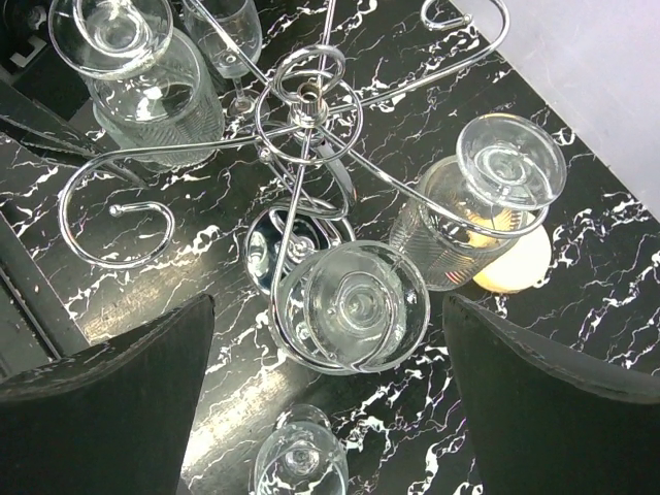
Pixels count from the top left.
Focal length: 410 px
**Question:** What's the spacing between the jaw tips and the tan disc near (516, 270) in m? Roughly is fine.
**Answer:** 0.42 m

